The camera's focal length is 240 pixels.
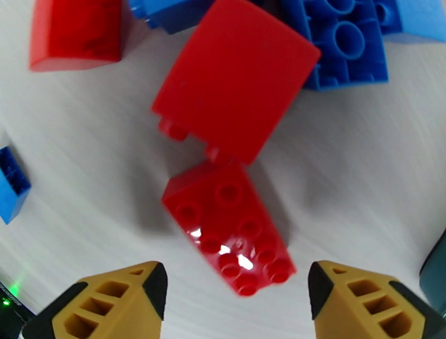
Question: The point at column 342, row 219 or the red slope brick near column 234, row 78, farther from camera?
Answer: the point at column 342, row 219

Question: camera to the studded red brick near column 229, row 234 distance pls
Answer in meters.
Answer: 0.084 m

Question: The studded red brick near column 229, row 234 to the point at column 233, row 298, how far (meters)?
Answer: 0.068 m

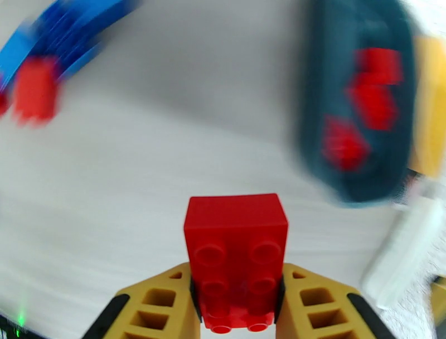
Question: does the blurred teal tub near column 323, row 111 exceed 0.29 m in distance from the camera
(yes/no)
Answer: no

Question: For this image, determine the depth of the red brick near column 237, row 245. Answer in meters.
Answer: 0.067 m

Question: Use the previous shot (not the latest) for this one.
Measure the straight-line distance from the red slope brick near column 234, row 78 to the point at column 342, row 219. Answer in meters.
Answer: 0.095 m

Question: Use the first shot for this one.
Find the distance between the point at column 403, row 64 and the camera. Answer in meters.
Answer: 0.086 m

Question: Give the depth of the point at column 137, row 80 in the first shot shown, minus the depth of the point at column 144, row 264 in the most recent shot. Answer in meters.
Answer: -0.113 m

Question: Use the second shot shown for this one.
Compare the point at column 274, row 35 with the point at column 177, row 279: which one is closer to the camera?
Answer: the point at column 177, row 279

